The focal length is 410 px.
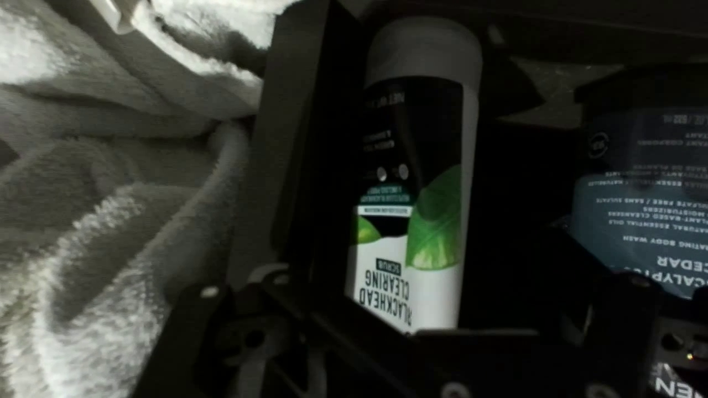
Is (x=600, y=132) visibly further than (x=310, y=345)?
Yes

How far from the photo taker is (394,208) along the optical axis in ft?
0.467

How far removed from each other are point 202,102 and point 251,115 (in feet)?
0.073

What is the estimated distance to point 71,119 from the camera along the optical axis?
0.166 meters

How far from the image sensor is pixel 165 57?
6.34 inches

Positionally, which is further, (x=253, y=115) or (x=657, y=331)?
(x=253, y=115)

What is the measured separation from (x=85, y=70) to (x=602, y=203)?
0.201m

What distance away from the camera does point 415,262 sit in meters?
0.136

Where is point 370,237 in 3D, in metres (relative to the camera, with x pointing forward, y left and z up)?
(0.149, -0.006, -0.014)

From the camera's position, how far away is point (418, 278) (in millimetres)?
134

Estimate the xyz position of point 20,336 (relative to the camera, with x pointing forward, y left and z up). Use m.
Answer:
(0.125, 0.103, -0.043)

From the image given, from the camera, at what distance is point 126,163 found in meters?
0.170

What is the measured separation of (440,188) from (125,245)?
107 millimetres

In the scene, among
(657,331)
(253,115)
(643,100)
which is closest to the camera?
(657,331)

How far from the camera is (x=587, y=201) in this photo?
6.51 inches

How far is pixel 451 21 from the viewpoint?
0.480 ft

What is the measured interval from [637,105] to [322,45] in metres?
0.122

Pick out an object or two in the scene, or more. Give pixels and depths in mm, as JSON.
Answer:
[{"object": "pale fluffy towel", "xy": [110, 166], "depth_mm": 165}, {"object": "tube", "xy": [409, 182], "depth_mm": 140}, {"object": "blue body wash container", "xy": [642, 210], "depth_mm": 148}]
